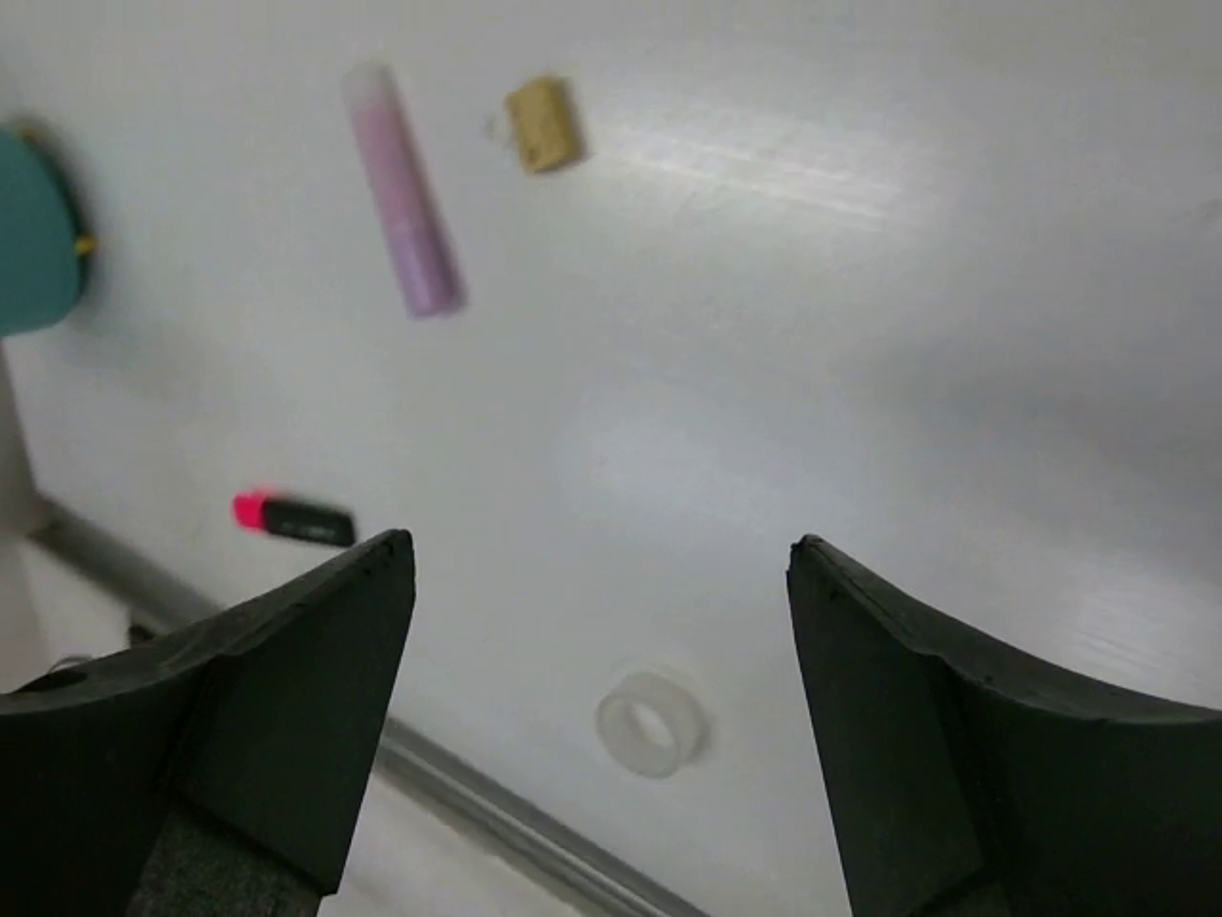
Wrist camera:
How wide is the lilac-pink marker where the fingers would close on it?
It's about 25 mm across.

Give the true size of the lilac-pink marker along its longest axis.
Roughly 124 mm.

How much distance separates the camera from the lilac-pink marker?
360 mm, roughly.

